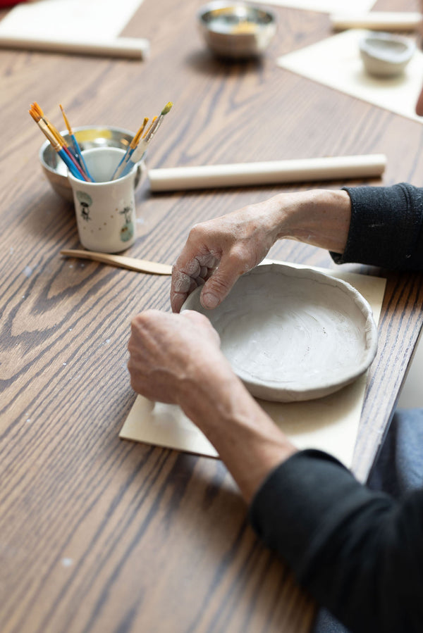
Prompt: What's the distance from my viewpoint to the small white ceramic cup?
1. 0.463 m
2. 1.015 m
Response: 2.

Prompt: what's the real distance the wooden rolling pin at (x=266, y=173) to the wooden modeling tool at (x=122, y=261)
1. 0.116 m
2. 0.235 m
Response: 2.

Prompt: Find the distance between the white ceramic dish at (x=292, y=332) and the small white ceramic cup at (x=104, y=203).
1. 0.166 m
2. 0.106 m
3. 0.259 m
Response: 3.

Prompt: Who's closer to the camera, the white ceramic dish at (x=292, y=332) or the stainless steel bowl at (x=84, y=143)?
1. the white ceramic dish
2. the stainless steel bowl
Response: 1.

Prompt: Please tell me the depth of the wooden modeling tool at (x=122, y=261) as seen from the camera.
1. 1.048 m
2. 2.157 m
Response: 1.

